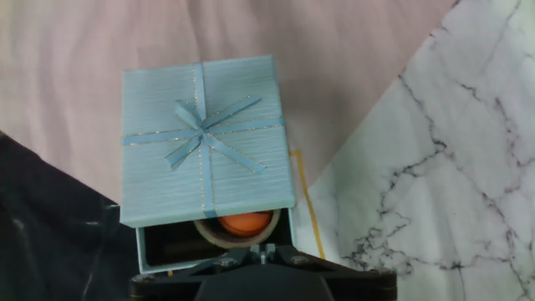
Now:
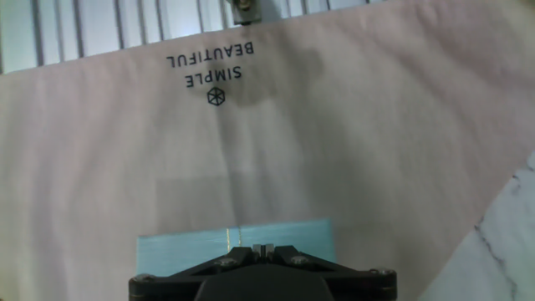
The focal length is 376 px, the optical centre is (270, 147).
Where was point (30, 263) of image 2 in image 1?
[37, 115]
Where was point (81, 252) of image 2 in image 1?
[78, 104]
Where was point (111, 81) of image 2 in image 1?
out of view
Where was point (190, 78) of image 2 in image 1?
out of view
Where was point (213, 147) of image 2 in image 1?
[182, 18]
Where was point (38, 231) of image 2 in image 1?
[42, 89]
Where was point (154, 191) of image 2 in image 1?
[135, 55]
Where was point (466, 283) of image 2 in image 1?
[392, 121]
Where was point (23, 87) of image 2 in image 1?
out of view
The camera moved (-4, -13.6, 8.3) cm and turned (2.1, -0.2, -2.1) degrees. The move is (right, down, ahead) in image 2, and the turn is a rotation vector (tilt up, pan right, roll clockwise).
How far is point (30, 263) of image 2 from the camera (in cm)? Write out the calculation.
In image 1: (37, 115)
Lens distortion: small
Corrected for the turn = (37, 115) rotated by (-2.1, 0.2, 2.1) degrees = (41, 120)
Parallax in y = 120 - 263 = -143 px
Pixels from centre = 120 - 147 = -27 px
Depth = (focal length * move down - pixels from centre * move ahead) / parallax = (376 * (-13.6) - (-27) * 8.3) / (-143) = (-5113.6 - (-224.1)) / (-143) = -4889.5 / (-143) = 34.2 cm
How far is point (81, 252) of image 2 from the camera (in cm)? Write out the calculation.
In image 1: (78, 104)
Lens distortion: small
Corrected for the turn = (78, 104) rotated by (-2.1, 0.2, 2.1) degrees = (82, 111)
Parallax in y = 111 - 252 = -141 px
Pixels from centre = 111 - 147 = -36 px
Depth = (focal length * move down - pixels from centre * move ahead) / parallax = (376 * (-13.6) - (-36) * 8.3) / (-141) = (-5113.6 - (-298.8)) / (-141) = -4814.8 / (-141) = 34.1 cm
